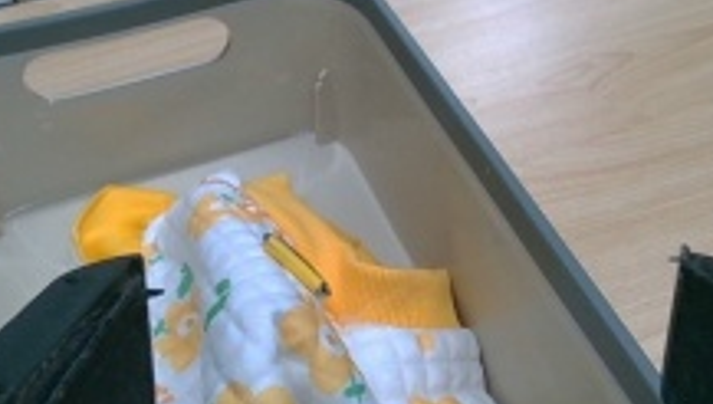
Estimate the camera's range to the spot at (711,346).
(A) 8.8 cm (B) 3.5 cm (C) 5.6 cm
A
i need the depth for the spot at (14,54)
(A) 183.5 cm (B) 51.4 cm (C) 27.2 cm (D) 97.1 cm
C
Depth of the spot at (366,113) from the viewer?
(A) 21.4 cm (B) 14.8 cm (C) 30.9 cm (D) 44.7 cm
C
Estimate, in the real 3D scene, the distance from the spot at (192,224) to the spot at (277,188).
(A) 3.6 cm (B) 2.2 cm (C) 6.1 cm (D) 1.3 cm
C
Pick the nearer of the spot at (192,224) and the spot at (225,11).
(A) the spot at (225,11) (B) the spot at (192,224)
B
